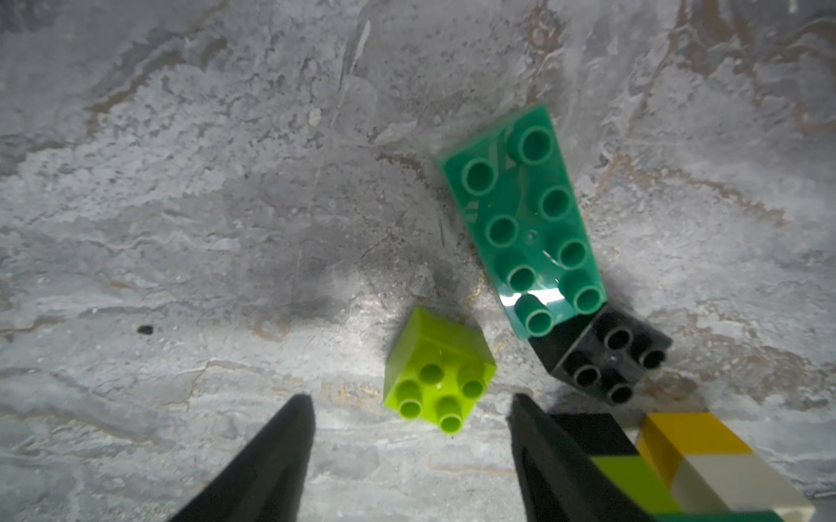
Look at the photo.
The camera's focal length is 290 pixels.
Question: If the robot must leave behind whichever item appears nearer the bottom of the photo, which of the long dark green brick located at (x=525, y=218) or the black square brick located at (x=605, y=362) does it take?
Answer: The long dark green brick

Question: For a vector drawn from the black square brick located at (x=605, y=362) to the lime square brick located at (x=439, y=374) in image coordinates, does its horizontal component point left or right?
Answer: Left

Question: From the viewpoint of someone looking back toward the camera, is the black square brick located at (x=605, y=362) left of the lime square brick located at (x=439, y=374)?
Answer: Yes

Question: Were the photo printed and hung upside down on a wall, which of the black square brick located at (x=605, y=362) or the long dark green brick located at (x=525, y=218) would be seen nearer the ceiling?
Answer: The black square brick

